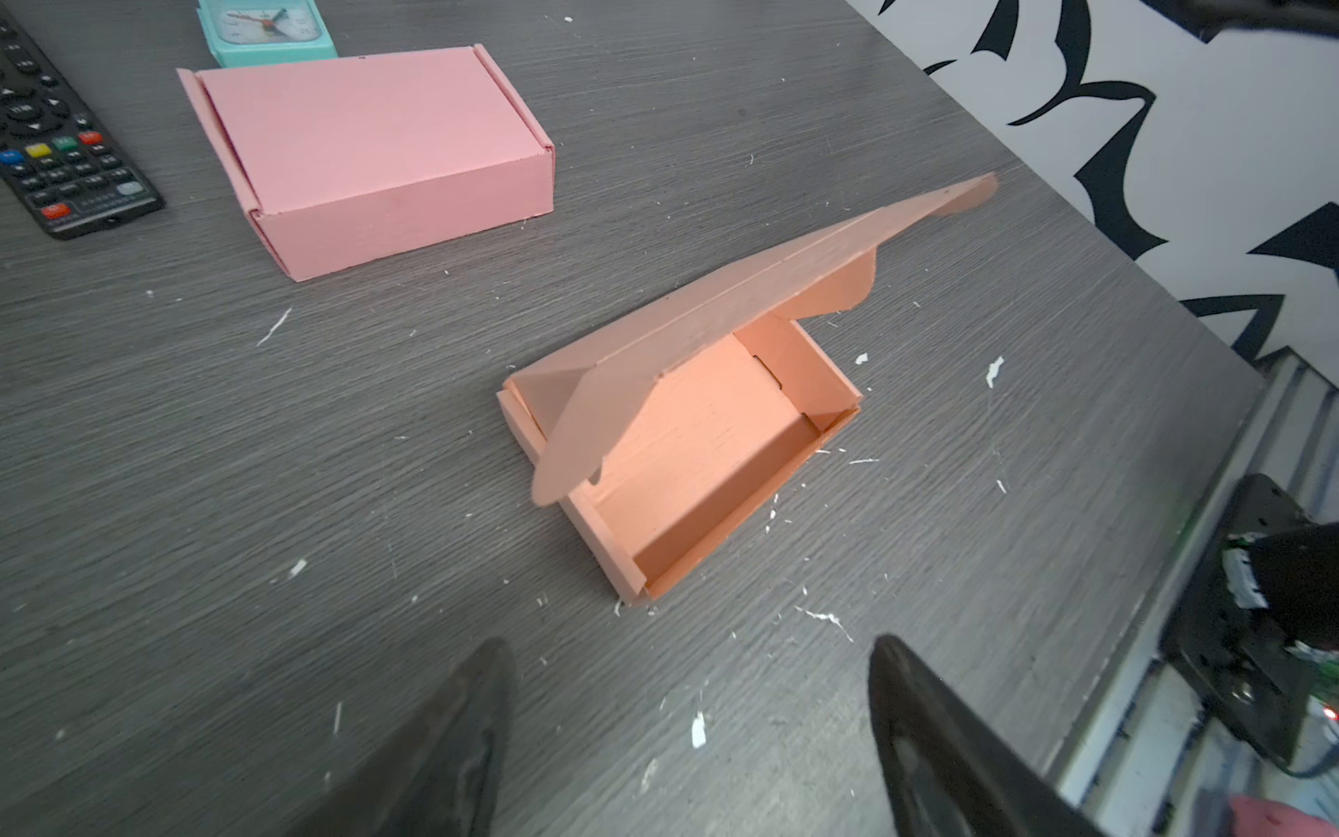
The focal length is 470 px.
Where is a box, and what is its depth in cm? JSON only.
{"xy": [379, 155], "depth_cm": 24.5}
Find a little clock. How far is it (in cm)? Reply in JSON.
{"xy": [253, 33], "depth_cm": 28.0}
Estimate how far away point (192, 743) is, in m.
0.162
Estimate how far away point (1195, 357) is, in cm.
41.9
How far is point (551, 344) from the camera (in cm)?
26.9
